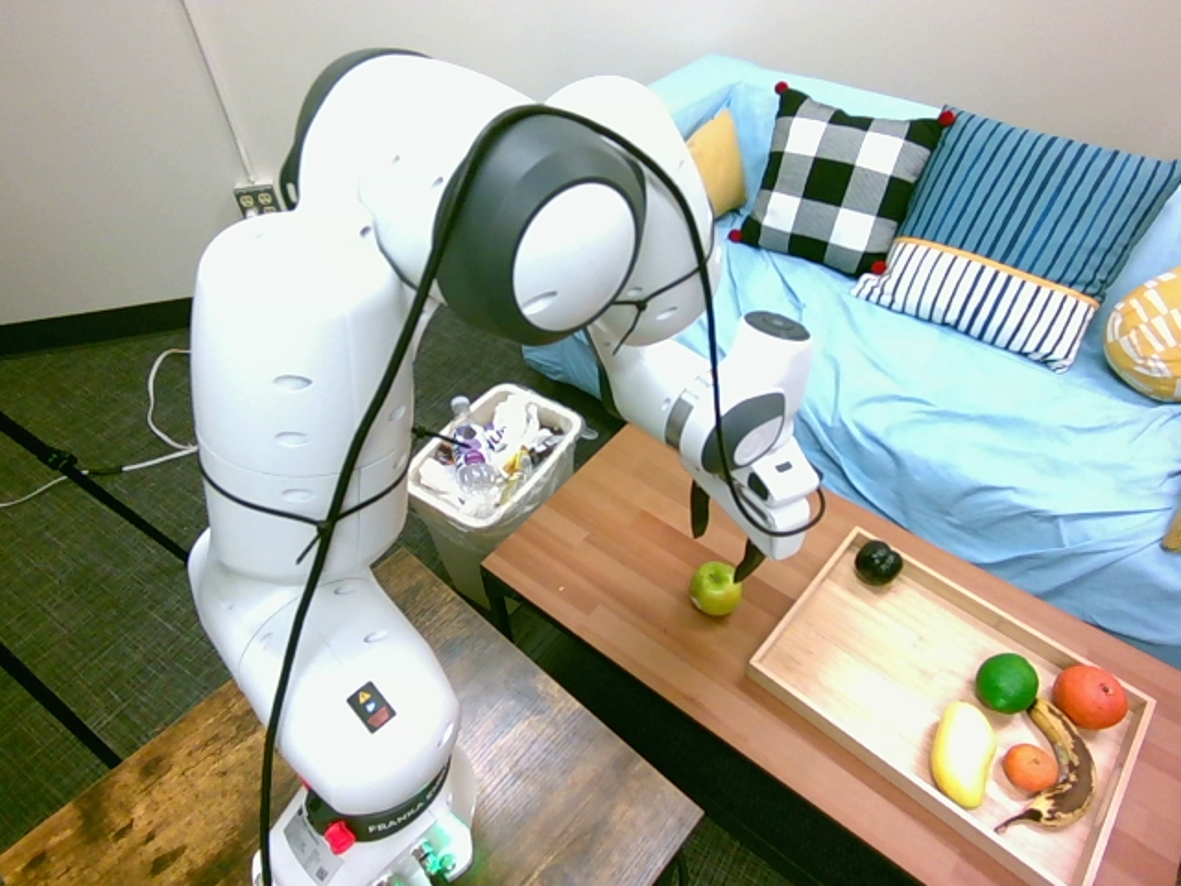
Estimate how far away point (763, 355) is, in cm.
70.0
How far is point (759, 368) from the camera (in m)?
0.697
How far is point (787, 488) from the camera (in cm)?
76.7
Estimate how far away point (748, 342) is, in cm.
70.7
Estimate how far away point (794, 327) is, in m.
0.721
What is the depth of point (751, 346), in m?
0.705
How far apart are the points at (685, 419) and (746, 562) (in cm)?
26.6
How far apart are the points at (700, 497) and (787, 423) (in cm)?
19.4
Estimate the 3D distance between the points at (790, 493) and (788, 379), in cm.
12.6
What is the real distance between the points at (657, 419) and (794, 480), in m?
0.173
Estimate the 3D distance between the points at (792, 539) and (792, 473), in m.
0.076
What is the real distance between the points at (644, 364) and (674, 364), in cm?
3.0
